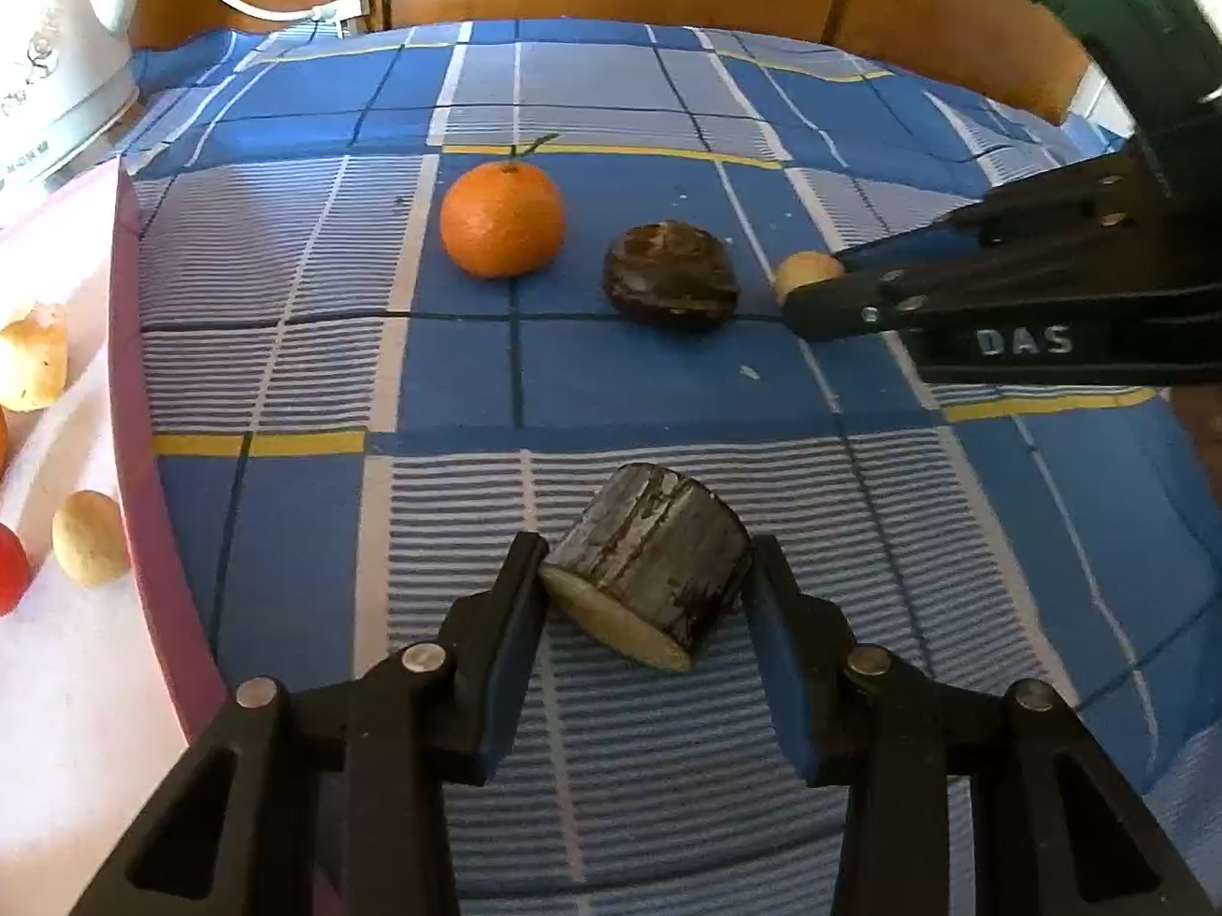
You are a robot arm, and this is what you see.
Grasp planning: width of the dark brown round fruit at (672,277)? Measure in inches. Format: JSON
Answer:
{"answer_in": 1.7}
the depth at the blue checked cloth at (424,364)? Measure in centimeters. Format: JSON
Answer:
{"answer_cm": 15.9}
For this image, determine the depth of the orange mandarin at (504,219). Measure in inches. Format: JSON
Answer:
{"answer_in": 6.6}
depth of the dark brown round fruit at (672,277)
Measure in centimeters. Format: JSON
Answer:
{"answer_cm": 17.0}
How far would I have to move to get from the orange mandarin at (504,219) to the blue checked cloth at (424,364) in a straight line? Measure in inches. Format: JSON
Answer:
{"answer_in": 2.0}
